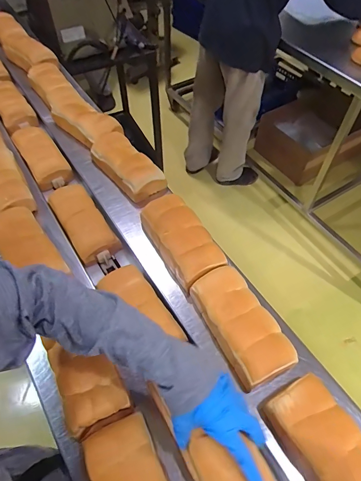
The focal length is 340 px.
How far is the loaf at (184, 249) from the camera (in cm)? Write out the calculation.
Endpoints: (152, 200), (204, 274)
Actual size: about 17.6 cm
Size in the image = sqrt((204 - 152)^2 + (274 - 200)^2) = 90 px
Distance from the camera = focal length * actual size / size in the image = 340 * 17.6 / 90 = 66.5 cm
